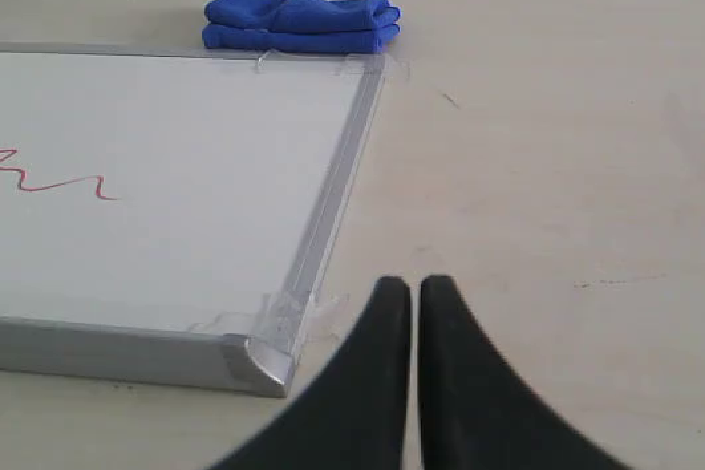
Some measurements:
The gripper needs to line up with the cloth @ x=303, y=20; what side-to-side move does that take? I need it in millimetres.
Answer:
Left: 91 mm
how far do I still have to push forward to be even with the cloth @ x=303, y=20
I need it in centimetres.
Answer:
~43.3 cm
